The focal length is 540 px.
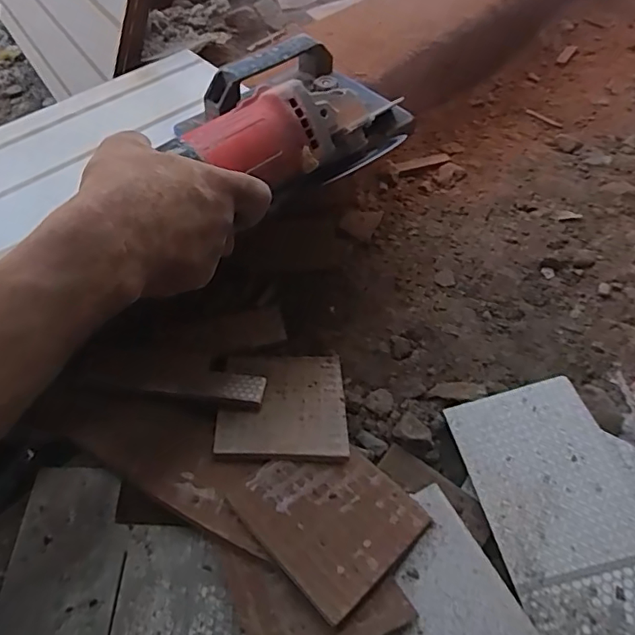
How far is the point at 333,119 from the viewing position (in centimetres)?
37.7

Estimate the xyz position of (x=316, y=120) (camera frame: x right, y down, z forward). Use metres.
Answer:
(-0.001, -0.140, 0.368)

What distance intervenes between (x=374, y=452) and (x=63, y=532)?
8.94 inches

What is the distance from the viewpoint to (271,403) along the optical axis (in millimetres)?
433

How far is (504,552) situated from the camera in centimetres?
37.7

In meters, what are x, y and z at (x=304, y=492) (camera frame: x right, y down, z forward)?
(-0.010, 0.118, 0.383)

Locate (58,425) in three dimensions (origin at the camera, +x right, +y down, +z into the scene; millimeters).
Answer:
(-193, 80, 399)

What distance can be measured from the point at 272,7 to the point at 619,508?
803mm

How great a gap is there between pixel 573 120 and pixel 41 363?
689 millimetres

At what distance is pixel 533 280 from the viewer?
1.695 feet

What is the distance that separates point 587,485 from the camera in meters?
0.388

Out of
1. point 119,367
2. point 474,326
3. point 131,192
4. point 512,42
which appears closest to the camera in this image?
point 131,192

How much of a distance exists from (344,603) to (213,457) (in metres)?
0.129

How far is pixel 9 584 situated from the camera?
0.359 m

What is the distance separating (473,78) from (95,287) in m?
0.621

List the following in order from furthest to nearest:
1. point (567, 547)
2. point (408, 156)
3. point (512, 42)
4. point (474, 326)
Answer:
point (512, 42), point (408, 156), point (474, 326), point (567, 547)

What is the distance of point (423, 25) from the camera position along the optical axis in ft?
2.009

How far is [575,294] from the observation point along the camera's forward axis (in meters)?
0.510

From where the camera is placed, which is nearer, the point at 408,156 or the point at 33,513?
the point at 33,513

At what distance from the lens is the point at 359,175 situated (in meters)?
0.592

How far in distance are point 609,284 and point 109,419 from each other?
45.3 cm

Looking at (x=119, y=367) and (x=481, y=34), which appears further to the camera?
(x=481, y=34)

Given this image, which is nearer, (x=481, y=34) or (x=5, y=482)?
(x=5, y=482)
